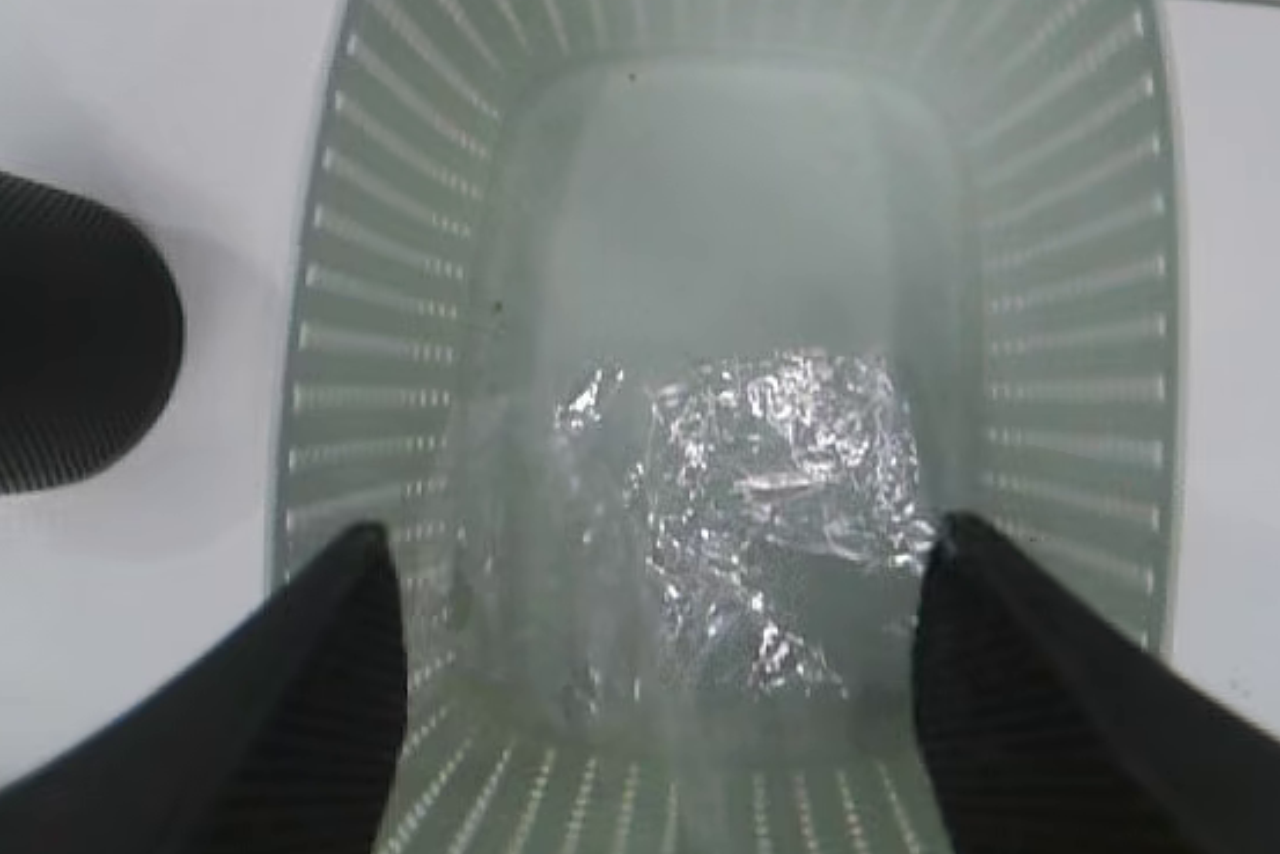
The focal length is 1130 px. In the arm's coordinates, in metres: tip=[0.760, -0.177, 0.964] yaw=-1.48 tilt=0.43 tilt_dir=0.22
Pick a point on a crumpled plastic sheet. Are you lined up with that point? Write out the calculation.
Crumpled plastic sheet: at (741, 498)
Spot straight below the gripper: (678, 413)
Offset right in the picture ≈ 0.016 m
Offset up in the picture ≈ -0.021 m
Picture right, in the arm's axes = (cos(yaw), sin(yaw)) = (cos(-1.48), sin(-1.48)) = (0.091, -0.996)
Picture up, in the arm's axes = (-sin(yaw), cos(yaw)) = (0.996, 0.091)
Move = offset right · picture right + offset up · picture up = 0.016 · (0.091, -0.996) + (-0.021) · (0.996, 0.091) = (-0.019, -0.018) m
New position = tip + move = (0.760, -0.177) + (-0.019, -0.018) = (0.741, -0.195) m
Distance to move = √((-0.019)² + (-0.018)²) = 0.026 m
Lined up (within 0.02 m)? 0.026 ≥ 0.02, so no
